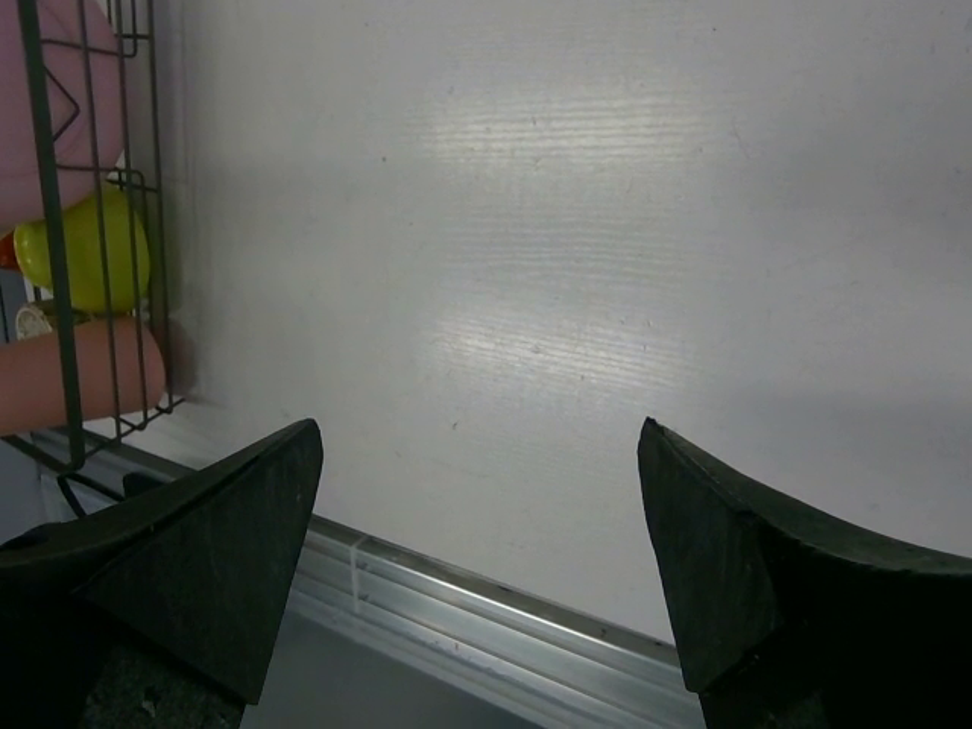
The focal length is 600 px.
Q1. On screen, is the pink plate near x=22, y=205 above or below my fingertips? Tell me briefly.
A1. In the picture, the pink plate near x=22, y=205 is above the fingertips.

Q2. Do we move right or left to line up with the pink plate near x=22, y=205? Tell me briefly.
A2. From what I can see, left.

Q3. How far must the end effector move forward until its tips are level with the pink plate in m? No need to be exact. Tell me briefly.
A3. Around 0.26m to go.

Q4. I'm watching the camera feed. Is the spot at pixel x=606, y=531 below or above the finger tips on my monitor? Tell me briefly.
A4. The spot at pixel x=606, y=531 appears below the finger tips in the picture.

